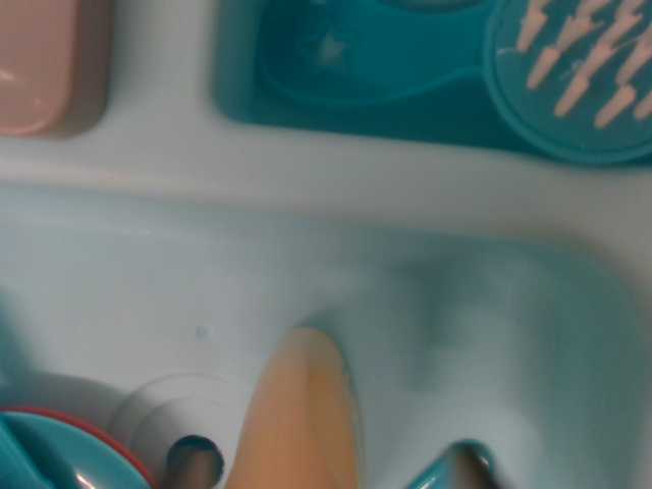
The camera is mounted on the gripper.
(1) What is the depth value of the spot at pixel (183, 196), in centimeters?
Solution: ~12 cm
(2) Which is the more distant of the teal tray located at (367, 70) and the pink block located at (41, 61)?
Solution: The teal tray
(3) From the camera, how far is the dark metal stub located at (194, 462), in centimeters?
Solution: ~14 cm
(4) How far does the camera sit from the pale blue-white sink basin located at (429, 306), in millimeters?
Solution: ~185 mm
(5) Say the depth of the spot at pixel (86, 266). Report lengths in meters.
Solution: ~0.19 m
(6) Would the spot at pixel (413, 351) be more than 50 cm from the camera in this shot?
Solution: No
